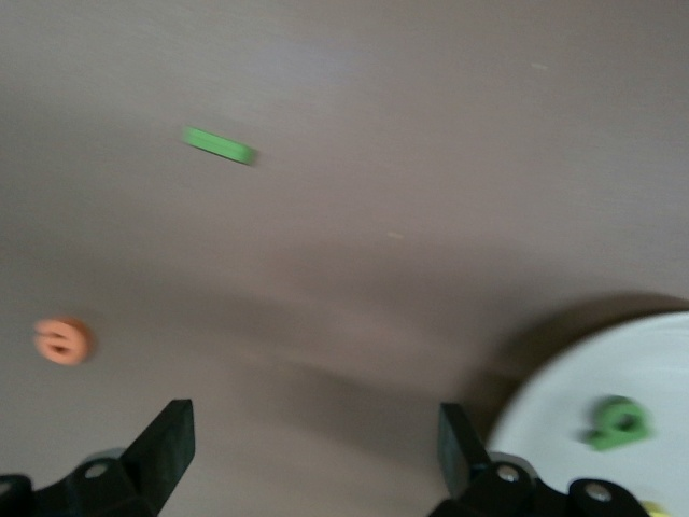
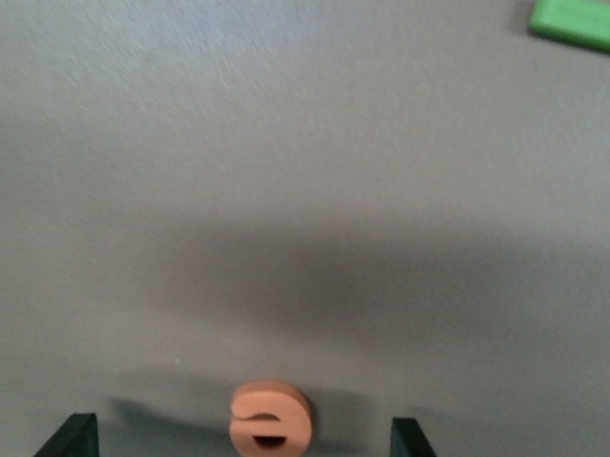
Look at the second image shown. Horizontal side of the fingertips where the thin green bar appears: right
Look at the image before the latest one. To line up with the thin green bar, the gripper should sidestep left.
